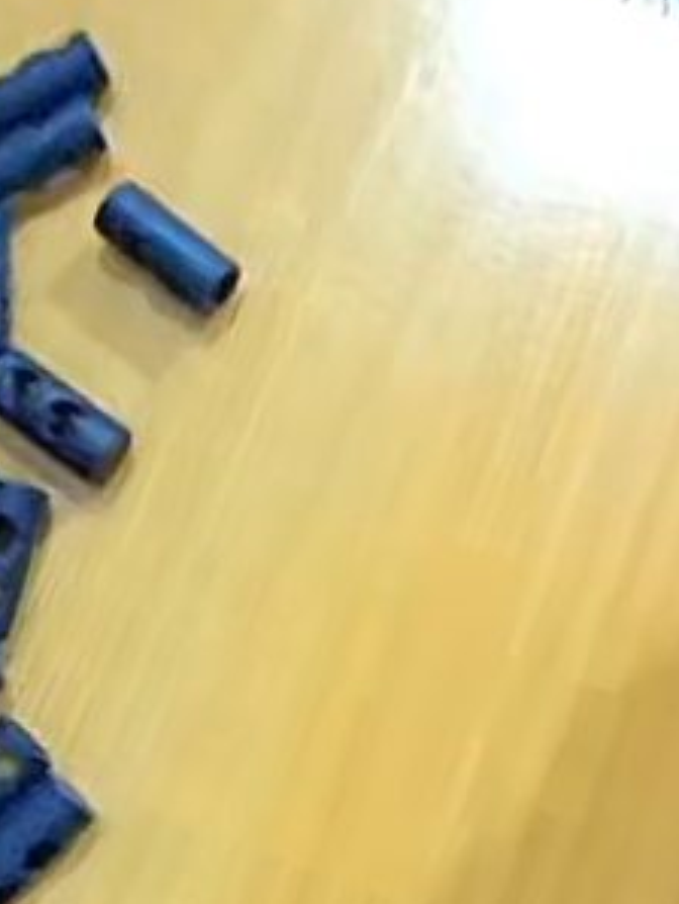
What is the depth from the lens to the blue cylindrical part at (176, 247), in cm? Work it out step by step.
Edge pixels: (103, 196), (230, 298)
True size parallel to the image plane ≈ 2.0 cm
Size in pixels = sqrt((230 - 103)^2 + (298 - 196)^2) = 163 px
Focal length ≈ 1710 px
Distance = focal length * true size / size in pixels = 1710 * 2.0 / 163 = 21.0 cm
